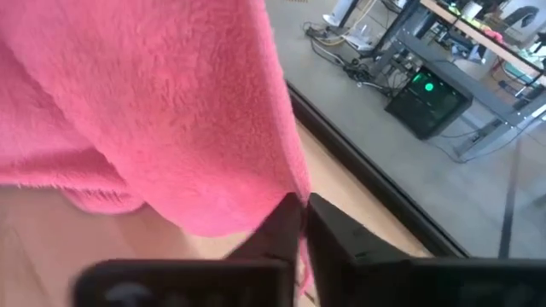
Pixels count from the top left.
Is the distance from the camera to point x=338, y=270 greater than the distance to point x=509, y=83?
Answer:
No
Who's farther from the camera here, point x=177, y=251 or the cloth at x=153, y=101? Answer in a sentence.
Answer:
Of point x=177, y=251 and the cloth at x=153, y=101, the one farther from the camera is point x=177, y=251.
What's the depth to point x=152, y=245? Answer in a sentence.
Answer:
The scene depth at point x=152, y=245 is 0.180m.
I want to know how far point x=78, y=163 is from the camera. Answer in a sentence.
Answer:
The z-distance from the camera to point x=78, y=163 is 0.175m.
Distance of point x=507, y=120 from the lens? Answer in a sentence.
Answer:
Looking through the camera, point x=507, y=120 is about 2.180m away.
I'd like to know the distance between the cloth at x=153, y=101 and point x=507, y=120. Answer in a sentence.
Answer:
The straight-line distance between the cloth at x=153, y=101 and point x=507, y=120 is 2.809m.
